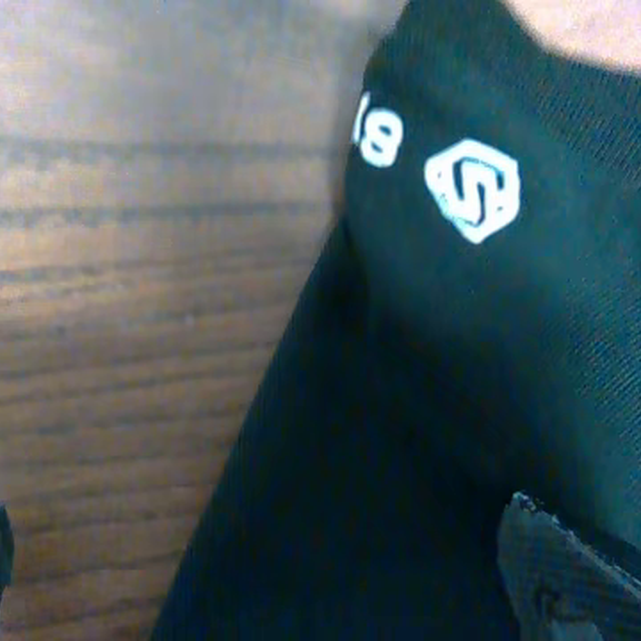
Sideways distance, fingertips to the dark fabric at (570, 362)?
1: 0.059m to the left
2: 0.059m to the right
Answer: 2
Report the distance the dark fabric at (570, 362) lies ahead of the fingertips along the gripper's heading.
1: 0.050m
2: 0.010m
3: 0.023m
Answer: 3
